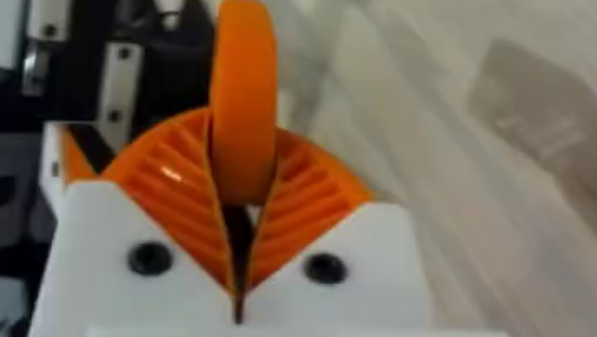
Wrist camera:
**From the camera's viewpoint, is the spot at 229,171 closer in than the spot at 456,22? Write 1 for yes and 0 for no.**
1

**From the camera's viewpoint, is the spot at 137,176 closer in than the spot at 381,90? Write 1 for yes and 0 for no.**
1

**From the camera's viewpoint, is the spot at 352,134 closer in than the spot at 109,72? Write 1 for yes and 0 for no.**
0

